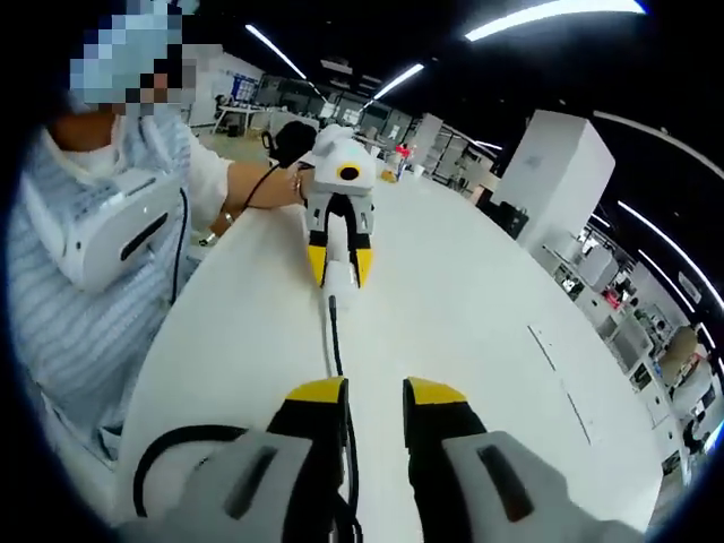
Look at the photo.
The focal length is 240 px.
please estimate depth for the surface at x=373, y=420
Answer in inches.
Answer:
7.0
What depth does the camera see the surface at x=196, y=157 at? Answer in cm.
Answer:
26.1
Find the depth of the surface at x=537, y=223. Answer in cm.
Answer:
238.6
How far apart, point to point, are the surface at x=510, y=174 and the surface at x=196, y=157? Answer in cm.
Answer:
375.6
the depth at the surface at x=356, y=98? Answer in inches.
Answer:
204.1
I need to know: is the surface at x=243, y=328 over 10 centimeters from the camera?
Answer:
yes
